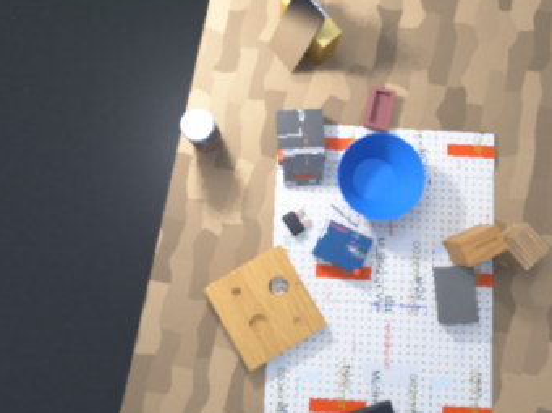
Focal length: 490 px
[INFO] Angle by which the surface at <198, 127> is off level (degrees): 0°
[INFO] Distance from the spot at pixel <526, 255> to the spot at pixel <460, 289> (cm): 12.0cm
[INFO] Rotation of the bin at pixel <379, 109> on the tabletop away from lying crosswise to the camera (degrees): 76°
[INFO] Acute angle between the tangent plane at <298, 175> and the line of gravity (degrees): 35°
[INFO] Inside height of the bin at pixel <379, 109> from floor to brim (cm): 1.3cm
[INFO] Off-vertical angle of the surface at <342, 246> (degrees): 90°
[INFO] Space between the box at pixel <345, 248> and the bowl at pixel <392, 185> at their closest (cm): 4.0cm
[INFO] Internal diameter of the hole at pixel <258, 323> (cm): 3.2cm
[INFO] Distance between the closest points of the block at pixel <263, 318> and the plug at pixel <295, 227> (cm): 2.5cm
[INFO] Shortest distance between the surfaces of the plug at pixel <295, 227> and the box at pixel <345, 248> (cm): 2.4cm
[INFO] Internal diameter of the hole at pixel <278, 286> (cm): 3.5cm
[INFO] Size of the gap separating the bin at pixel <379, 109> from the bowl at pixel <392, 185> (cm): 3.6cm
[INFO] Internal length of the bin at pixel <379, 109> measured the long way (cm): 6.0cm
